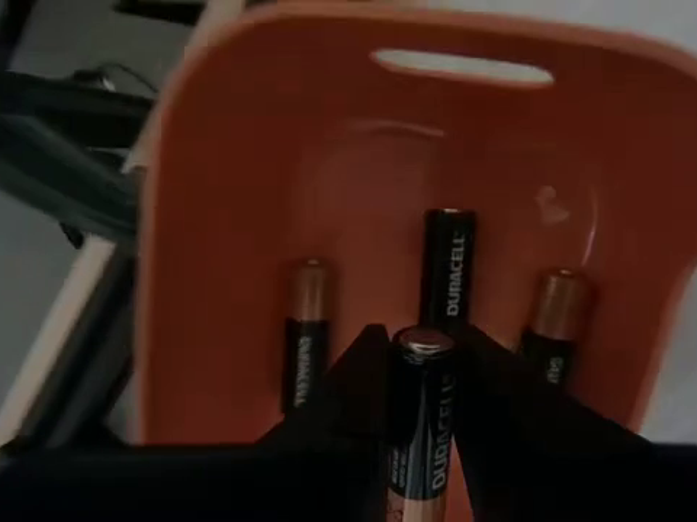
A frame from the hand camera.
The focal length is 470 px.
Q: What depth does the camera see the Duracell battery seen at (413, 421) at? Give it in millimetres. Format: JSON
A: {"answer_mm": 90}
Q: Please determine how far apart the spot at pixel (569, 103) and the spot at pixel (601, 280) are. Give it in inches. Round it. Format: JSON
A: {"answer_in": 2}
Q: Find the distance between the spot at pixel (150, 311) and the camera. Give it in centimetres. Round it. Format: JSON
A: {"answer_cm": 10}
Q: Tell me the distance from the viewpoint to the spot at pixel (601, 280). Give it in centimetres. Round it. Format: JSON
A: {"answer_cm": 12}
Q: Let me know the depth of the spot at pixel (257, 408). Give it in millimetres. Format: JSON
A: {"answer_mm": 146}
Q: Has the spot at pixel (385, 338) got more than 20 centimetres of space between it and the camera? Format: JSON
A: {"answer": false}
